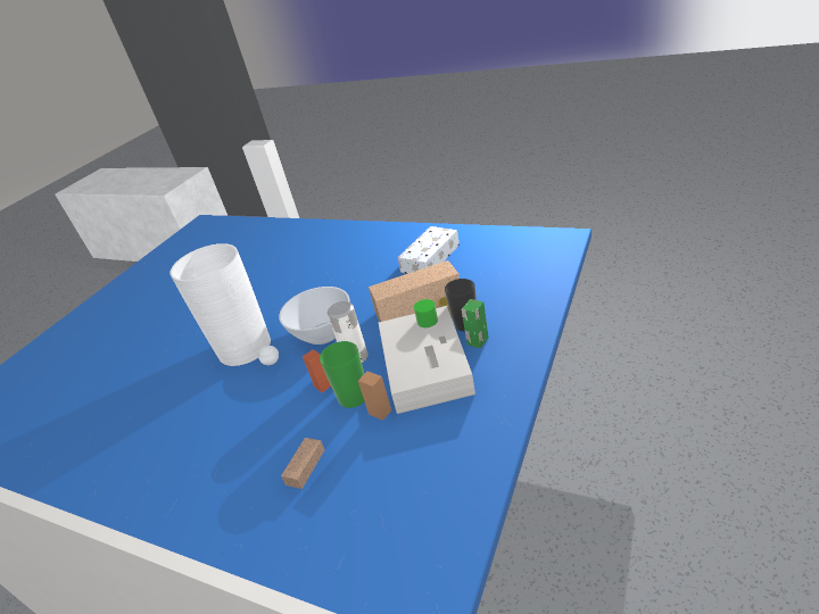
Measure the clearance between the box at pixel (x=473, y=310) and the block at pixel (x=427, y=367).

1.9 cm

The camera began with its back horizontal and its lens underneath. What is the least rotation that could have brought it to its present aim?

54°

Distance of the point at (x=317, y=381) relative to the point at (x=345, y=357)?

7.7 cm

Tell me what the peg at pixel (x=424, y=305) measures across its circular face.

4.3 cm

